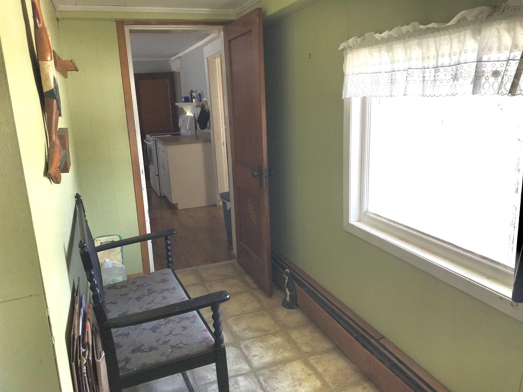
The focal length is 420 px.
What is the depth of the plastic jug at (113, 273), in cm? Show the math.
Opposite edges: (107, 258), (107, 284)
Real size ≈ 20.2 cm
Apparent size = 284 − 258 = 26 px
Depth = focal length × real size / apparent size = 420 × 20.2 / 26 = 326.3 cm
